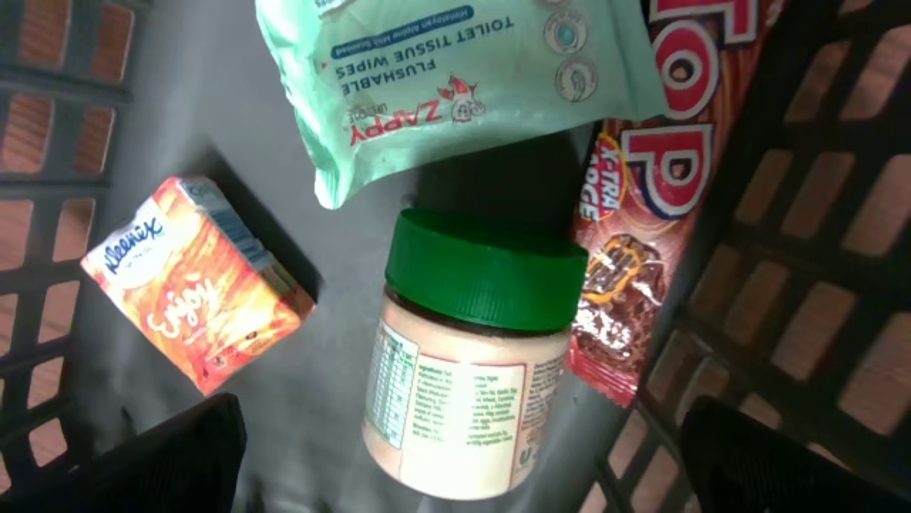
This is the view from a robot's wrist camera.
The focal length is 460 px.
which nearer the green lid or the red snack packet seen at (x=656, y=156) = green lid
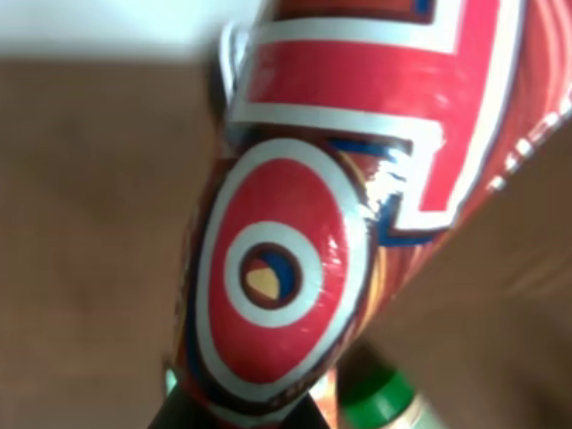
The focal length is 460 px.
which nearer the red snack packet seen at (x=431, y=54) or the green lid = red snack packet
